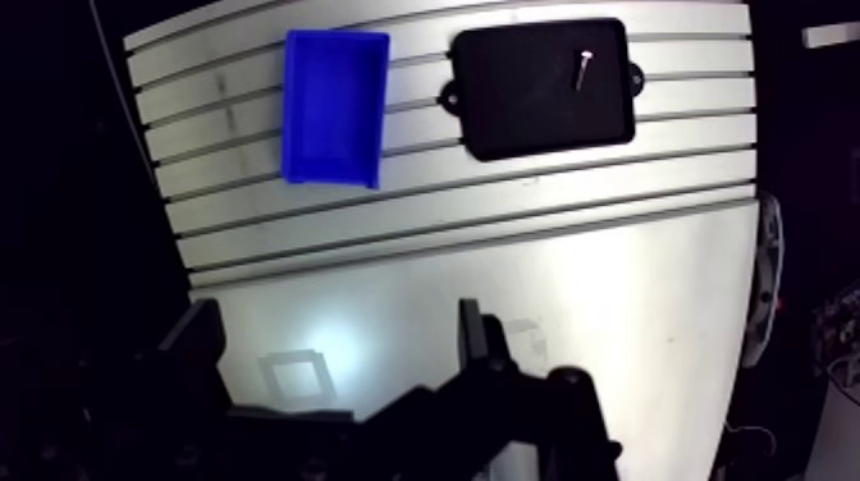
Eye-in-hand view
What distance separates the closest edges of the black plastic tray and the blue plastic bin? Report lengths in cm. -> ~7 centimetres
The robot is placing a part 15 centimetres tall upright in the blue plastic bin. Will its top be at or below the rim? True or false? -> false
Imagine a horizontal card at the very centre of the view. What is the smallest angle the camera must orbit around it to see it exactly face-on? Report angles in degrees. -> ~19 degrees
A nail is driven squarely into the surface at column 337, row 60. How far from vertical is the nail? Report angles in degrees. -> ~4 degrees
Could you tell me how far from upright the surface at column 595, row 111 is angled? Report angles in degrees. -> ~89 degrees
